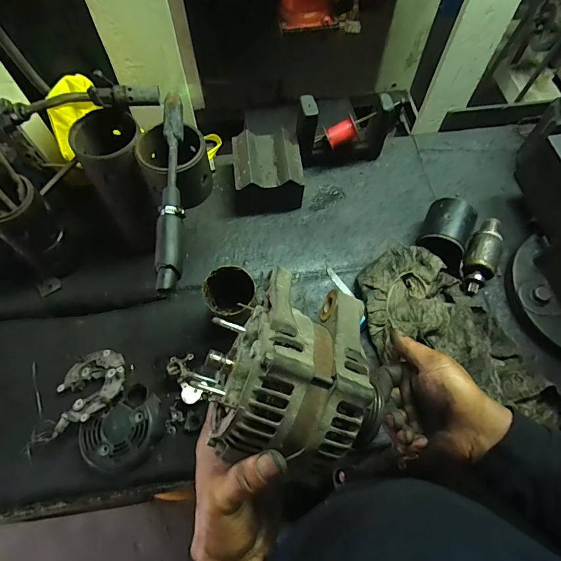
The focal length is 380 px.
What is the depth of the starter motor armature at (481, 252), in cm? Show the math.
Edges: (492, 218), (471, 295)
Real size ≈ 13.7 cm
Size in the image = √((492 - 471)² + (295 - 218)²) = 80 px
Depth = focal length × real size / size in the image = 380 × 13.7 / 80 = 65.1 cm
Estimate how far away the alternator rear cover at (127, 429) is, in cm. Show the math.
Edges: (84, 460), (161, 401)
Real size ≈ 14.0 cm
Size in the image = √((161 - 84)² + (460 - 401)²) = 97 px
Depth = focal length × real size / size in the image = 380 × 14.0 / 97 = 54.8 cm
